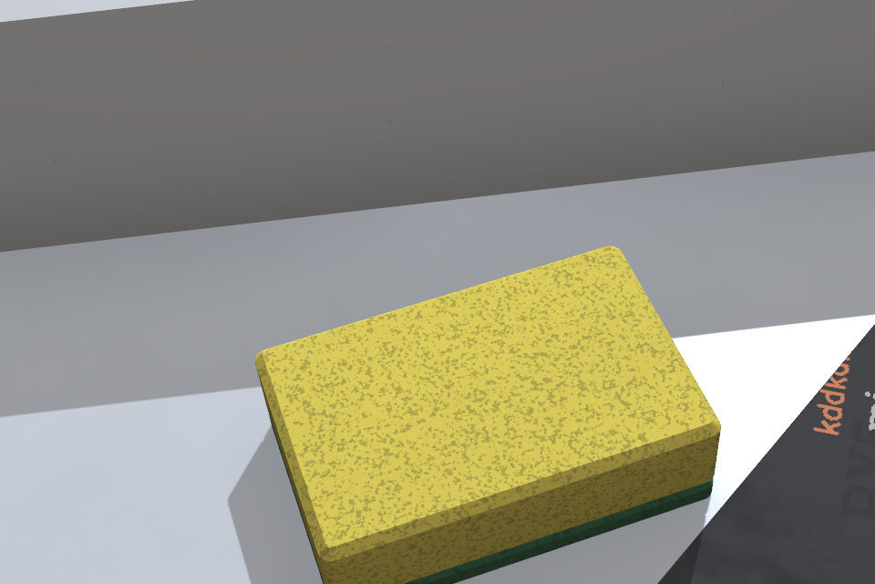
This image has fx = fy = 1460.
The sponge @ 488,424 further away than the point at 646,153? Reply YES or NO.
NO

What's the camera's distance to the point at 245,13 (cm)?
33.9 cm

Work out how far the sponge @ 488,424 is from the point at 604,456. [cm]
2.6 cm

